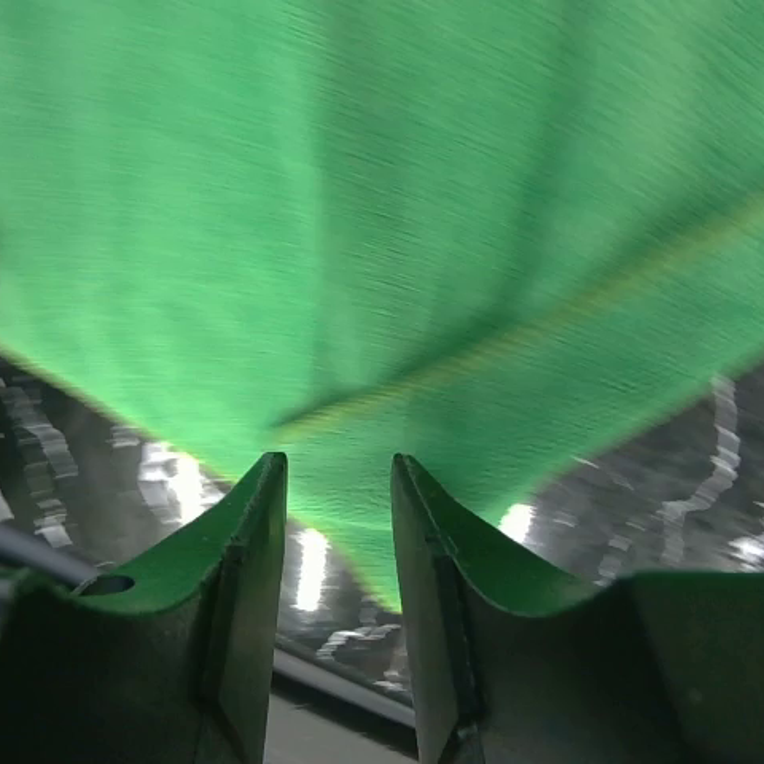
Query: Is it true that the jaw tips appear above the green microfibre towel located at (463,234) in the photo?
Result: No
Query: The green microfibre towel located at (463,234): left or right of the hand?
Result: Right
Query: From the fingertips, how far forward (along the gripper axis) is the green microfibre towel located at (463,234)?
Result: ~3.7 centimetres
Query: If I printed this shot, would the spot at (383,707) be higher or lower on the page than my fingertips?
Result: Lower
